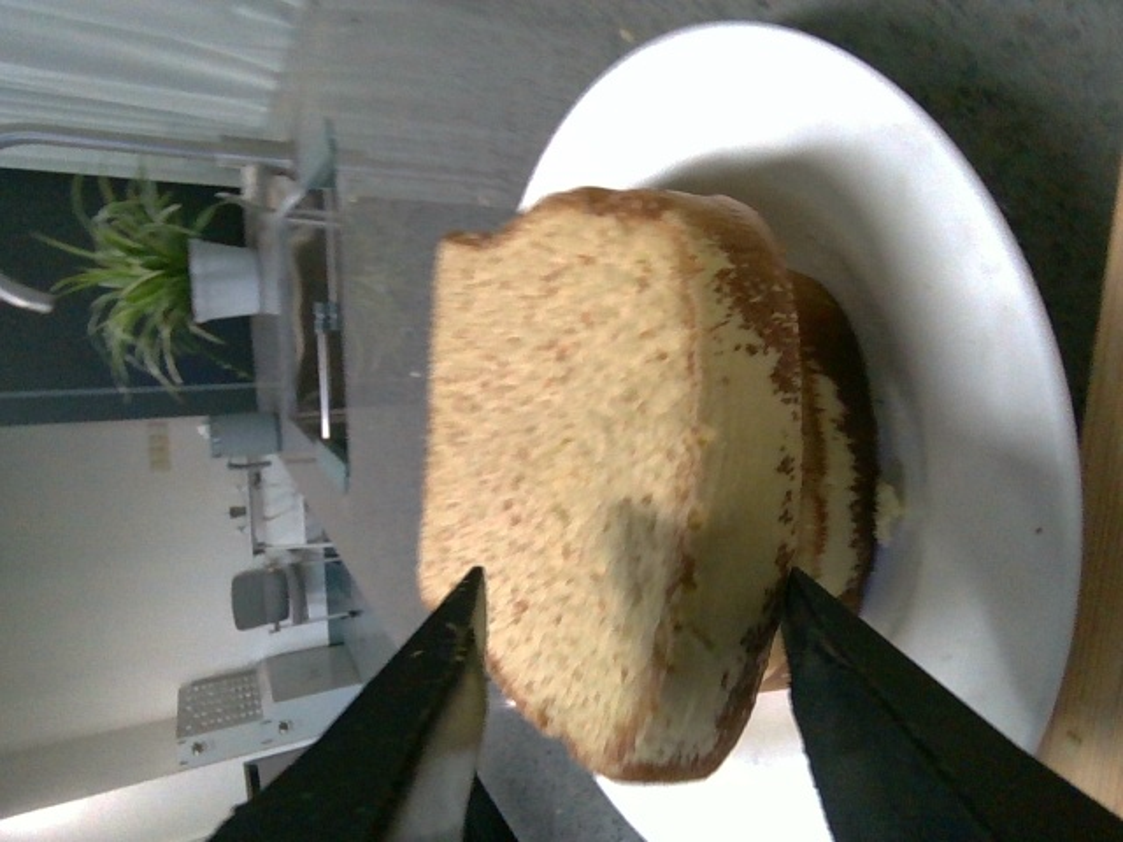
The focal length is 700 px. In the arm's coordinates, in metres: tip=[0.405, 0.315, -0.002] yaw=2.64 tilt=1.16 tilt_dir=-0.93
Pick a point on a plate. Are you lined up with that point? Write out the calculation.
Plate: pixel (769, 118)
Where the gripper would land if lowered straight down: (644, 581)
Gap right in the image ≈ -0.024 m (measured in the arm's xy plane; from this camera angle, the point appears right of the landing spot)
Gap up in the image ≈ 0.077 m
Image right, in the arm's axes = (cos(yaw), sin(yaw)) = (cos(2.64), sin(2.64)) = (-0.877, 0.481)
Image up, in the arm's axes = (-sin(yaw), cos(yaw)) = (-0.481, -0.877)
Move = gap right × image right + gap up × image up = -0.024 × (-0.877, 0.481) + 0.077 × (-0.481, -0.877) = (-0.016, -0.079) m
New position = tip + move = (0.405, 0.315) + (-0.016, -0.079) = (0.389, 0.236) m
Length of the move = √((-0.016)² + (-0.079)²) = 0.081 m
Lined up (within 0.02 m)? 0.081 ≥ 0.02, so no
